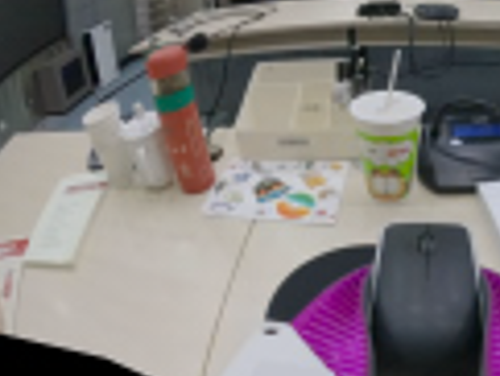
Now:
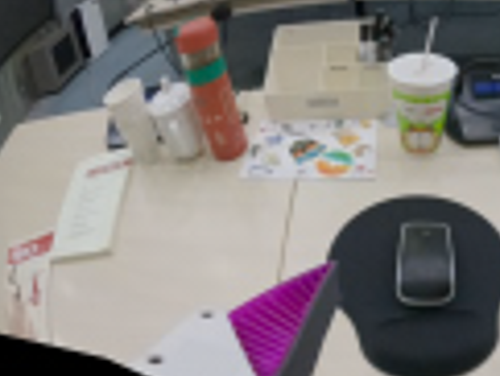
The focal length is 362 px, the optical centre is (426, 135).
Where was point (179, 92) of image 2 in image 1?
[150, 119]
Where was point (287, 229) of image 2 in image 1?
[236, 268]
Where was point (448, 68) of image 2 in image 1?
[415, 105]
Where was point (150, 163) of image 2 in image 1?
[123, 188]
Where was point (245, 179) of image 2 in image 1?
[207, 214]
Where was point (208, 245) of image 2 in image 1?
[159, 275]
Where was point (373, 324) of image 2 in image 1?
out of view
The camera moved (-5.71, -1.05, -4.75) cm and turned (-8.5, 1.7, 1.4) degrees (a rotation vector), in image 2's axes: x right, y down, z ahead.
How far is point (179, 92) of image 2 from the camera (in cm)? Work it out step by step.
In image 1: (150, 119)
Lens distortion: too large to triangulate
Depth: about 46.9 cm
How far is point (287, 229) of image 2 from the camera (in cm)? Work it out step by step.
In image 1: (236, 268)
Lens distortion: too large to triangulate
Depth: about 42.6 cm
